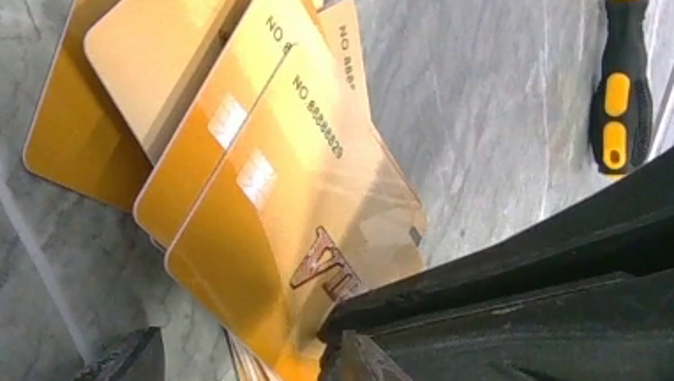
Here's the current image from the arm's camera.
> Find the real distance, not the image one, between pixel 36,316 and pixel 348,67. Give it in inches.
About 3.8 inches, straight-line.
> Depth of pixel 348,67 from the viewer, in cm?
The depth is 18.9 centimetres.
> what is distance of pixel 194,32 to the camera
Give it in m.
Roughly 0.137 metres.
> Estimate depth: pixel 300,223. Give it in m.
Close to 0.161 metres.
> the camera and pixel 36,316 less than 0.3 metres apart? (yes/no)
Yes.
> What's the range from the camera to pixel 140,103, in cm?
Close to 12.9 centimetres.
